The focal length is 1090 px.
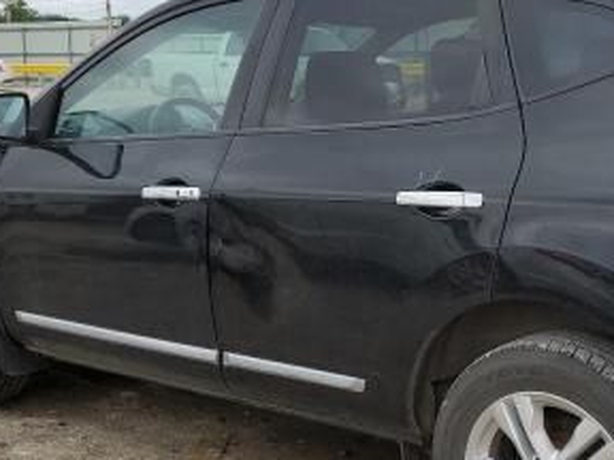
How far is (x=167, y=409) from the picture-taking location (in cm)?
466

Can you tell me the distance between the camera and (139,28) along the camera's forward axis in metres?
3.95

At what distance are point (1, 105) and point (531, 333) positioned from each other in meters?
2.46

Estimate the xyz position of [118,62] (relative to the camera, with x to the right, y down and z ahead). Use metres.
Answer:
(-0.67, -0.60, 4.02)

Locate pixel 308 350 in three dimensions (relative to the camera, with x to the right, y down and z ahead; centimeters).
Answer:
(1, 36, 326)

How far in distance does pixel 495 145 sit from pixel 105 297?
5.39ft

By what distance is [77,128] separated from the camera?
411 cm

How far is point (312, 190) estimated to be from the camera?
125 inches

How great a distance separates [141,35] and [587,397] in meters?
2.16

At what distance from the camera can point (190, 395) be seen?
4.82 m

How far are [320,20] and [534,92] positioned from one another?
2.83 feet

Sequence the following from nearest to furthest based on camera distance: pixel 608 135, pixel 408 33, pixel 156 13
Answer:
pixel 608 135 < pixel 408 33 < pixel 156 13

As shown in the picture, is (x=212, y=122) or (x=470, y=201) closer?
(x=470, y=201)

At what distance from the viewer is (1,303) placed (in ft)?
14.3

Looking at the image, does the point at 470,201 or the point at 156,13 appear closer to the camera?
the point at 470,201

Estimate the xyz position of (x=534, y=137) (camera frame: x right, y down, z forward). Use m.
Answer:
(0.58, -0.24, 2.76)

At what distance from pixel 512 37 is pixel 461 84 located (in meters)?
0.19

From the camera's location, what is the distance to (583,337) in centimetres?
268

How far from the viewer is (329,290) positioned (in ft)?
10.4

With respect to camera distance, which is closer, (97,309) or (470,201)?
(470,201)

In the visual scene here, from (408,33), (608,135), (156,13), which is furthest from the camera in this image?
(156,13)

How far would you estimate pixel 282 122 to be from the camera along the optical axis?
11.1 ft

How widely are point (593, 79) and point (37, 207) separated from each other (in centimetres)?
220
